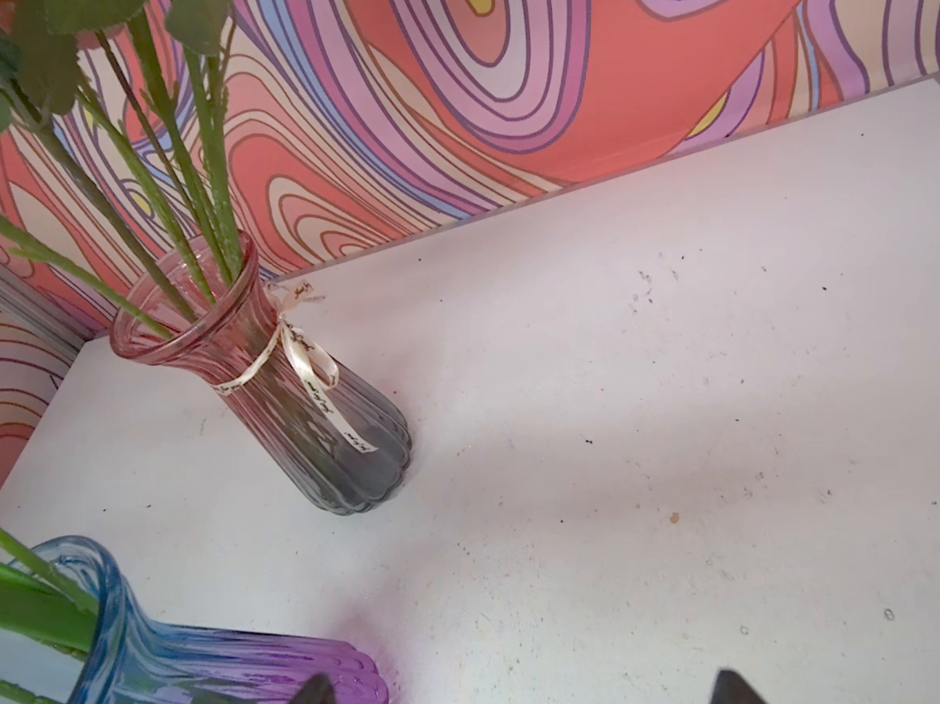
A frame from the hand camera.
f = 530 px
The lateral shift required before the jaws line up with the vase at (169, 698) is 0.142 meters to the left.
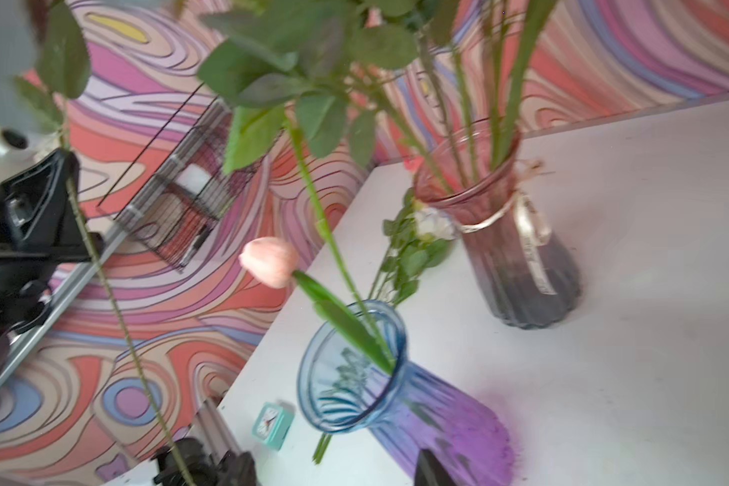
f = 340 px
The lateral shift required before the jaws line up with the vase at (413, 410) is 0.067 meters to the right.
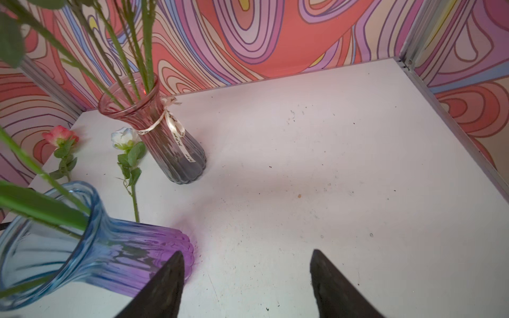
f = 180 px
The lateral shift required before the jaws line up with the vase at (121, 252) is 0.134 meters to the left.
